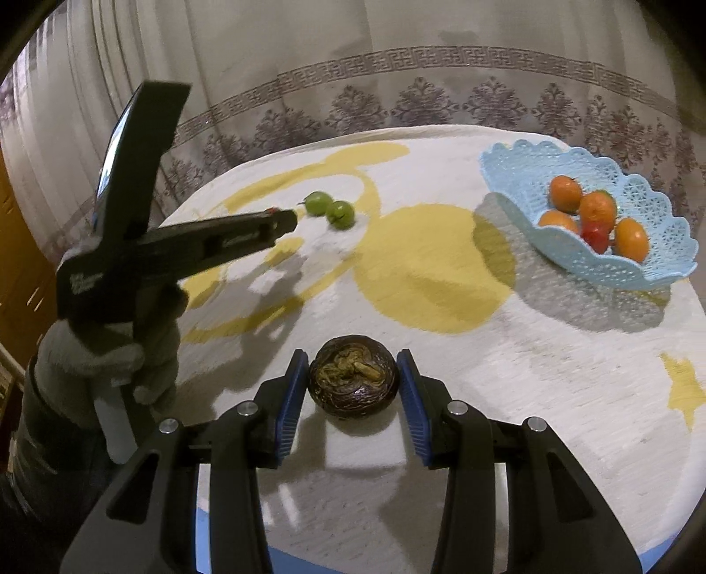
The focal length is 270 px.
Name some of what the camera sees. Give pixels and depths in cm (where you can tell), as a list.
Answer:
- wooden cabinet [17,274]
- dark brown round fruit [351,380]: 10.7 cm

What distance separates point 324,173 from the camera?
0.387 metres

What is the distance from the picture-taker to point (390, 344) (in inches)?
6.64

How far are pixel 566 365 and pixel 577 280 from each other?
70 mm

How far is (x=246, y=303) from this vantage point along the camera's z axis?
0.229 metres

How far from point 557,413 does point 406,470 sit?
0.087m

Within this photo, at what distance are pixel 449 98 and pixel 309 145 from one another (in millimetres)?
318

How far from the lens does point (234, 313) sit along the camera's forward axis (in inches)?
8.81

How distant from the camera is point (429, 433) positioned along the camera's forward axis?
0.070m

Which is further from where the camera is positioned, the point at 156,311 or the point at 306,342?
the point at 306,342

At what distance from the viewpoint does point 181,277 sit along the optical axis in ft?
0.339

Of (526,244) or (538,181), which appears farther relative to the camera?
(538,181)

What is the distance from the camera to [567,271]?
0.500ft

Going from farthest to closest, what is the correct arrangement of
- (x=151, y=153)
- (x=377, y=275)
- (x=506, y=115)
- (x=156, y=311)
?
(x=506, y=115), (x=377, y=275), (x=156, y=311), (x=151, y=153)

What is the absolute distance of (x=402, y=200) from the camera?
28.5 cm

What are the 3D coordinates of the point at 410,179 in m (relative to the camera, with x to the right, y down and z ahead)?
(0.076, -0.138, 0.314)

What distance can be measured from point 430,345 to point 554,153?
25.7 cm

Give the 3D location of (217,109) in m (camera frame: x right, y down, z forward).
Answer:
(-0.328, -0.446, 0.505)
